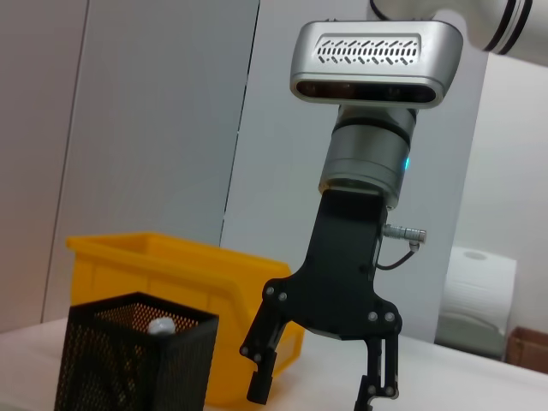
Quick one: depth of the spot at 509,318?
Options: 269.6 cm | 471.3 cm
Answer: 269.6 cm
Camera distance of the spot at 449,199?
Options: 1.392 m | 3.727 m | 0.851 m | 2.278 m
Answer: 0.851 m
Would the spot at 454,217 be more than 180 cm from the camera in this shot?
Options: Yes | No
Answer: No
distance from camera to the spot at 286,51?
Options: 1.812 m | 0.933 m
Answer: 0.933 m
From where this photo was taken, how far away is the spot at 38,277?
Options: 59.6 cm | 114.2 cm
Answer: 59.6 cm
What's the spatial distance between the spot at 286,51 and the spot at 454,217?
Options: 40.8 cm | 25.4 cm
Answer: 40.8 cm
